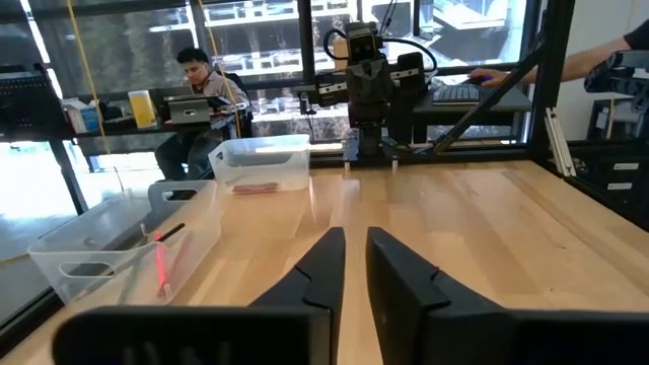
Camera-to-table at pixel (406, 233) range? Answer in a sentence.
The distance from the camera to the table at pixel (406, 233) is 1.6 feet.
Relative to the camera, is pixel (10, 264) nearer than pixel (425, 233)?
no
What's the depth to pixel (462, 49)? Answer in a sentence.
From where the picture was taken, pixel (462, 49) is about 11.0 feet away.
i need the depth for pixel (604, 121)
Answer in a sentence.
In this image, the depth of pixel (604, 121) is roughly 9.3 feet.
From the camera, how far is pixel (191, 86)? Answer in a sentence.
The distance between the camera and pixel (191, 86) comes out to 8.3 feet.
